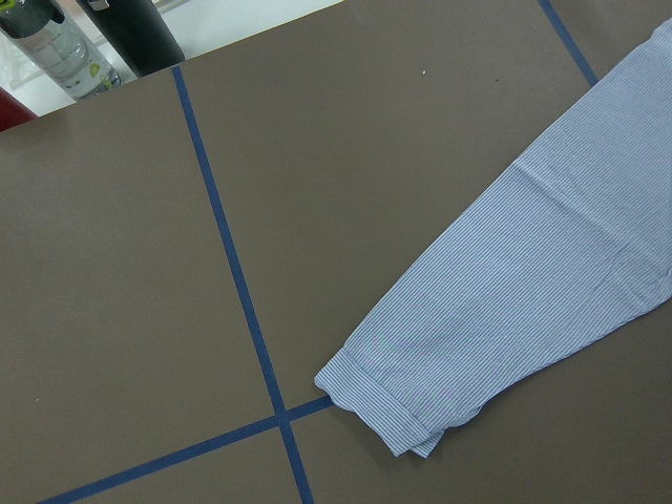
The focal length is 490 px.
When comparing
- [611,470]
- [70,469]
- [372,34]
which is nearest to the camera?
[611,470]

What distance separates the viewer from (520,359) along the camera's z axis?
425 mm

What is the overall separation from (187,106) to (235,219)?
14.7 cm

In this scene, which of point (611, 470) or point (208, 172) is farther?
point (208, 172)

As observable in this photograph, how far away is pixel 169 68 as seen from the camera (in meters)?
0.55

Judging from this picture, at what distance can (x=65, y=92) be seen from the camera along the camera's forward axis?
645mm

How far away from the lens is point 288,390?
1.457 ft

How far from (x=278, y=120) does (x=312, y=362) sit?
0.26 metres

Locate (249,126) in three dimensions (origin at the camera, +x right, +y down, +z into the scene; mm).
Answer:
(-93, -137, 520)

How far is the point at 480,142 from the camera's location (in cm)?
48.8

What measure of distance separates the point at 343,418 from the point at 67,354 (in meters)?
0.28

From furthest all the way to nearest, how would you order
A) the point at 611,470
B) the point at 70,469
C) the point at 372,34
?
1. the point at 372,34
2. the point at 70,469
3. the point at 611,470

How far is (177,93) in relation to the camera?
1.772ft

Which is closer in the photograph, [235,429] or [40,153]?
[235,429]

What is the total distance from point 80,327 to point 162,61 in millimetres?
355

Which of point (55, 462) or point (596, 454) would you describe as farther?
point (55, 462)

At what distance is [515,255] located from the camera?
17.86 inches

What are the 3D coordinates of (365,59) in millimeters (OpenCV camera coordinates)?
(32, -211, 527)

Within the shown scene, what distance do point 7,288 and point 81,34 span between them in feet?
1.04

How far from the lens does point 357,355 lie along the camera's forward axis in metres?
0.44

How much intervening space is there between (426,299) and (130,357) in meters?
0.29

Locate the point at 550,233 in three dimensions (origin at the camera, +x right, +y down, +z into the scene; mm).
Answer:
(200, -20, 456)

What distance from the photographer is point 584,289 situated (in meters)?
0.44
